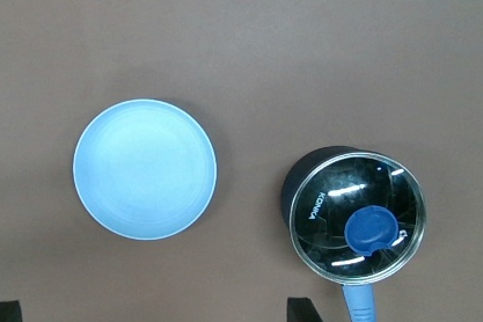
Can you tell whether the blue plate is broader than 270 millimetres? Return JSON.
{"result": false}
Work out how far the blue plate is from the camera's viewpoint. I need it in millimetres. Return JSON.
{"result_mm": 640}
